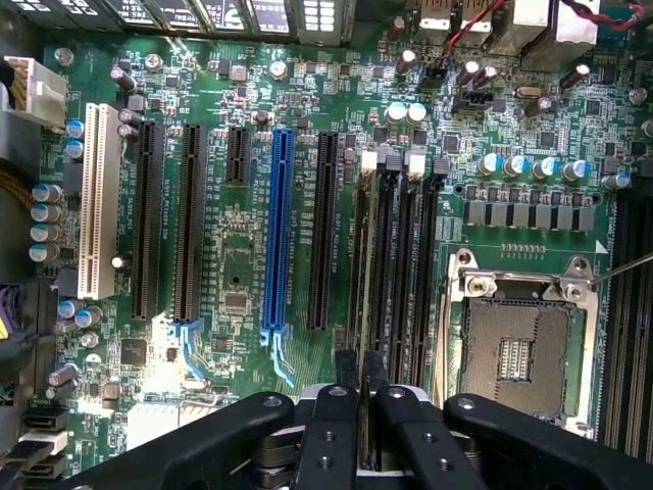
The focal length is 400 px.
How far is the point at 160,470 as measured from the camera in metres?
0.07

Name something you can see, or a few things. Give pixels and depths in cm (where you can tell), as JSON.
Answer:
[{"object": "ram", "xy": [366, 256]}, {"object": "motherboard", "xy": [234, 254], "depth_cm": 18.7}]

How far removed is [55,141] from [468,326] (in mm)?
211

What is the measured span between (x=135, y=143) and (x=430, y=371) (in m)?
0.17

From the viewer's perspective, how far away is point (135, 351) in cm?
18.7

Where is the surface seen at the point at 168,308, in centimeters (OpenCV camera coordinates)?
(-7.3, 2.8, 18.8)

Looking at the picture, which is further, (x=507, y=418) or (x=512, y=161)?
(x=512, y=161)

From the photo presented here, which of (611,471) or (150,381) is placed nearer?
(611,471)

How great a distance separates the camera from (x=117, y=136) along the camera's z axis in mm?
179

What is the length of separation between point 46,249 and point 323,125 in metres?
0.14

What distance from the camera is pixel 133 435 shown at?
18.1 centimetres

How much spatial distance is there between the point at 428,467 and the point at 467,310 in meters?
0.12

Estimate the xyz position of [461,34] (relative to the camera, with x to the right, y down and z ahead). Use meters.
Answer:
(0.054, -0.085, 0.157)

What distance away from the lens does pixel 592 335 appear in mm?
190

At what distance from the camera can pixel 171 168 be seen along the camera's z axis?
0.608 feet

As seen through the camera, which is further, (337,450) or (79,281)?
(79,281)

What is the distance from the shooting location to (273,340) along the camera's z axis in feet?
0.59

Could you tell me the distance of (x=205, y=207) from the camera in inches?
7.34
